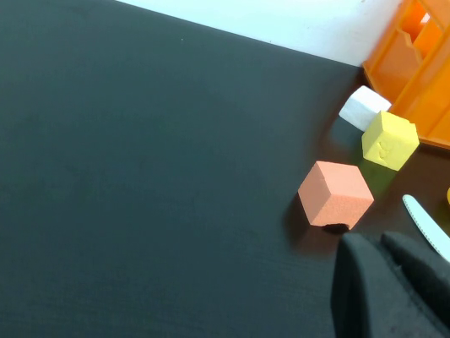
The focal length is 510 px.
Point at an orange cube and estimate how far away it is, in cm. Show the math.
Pixel: (333, 194)
Endpoints: (298, 190), (373, 201)
Size in the image = √((373 - 298)² + (201 - 190)²) = 76 px
Real size ≈ 6.0 cm
Distance from the camera = focal length × real size / size in the image = 510 × 6.0 / 76 = 40.3 cm
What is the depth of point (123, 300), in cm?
31.2
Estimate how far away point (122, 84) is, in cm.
48.0
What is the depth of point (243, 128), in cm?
48.2
